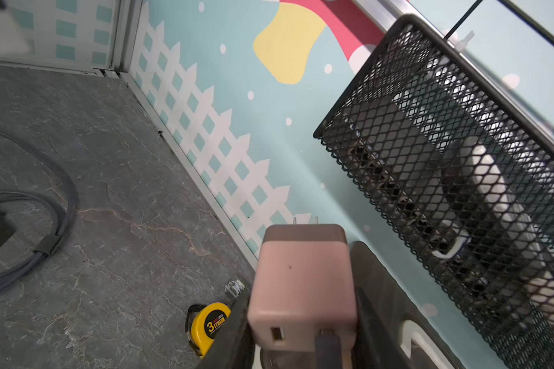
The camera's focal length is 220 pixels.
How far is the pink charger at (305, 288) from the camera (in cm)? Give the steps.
Real size: about 3.8 cm
Edge pixels: (252, 288), (353, 288)
Apparent size = 353 - 252 = 101 px
Depth = focal length * real size / apparent size = 220 * 3.8 / 101 = 8.3 cm
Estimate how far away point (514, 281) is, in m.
0.122
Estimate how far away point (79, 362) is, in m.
0.237
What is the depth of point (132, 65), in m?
0.537
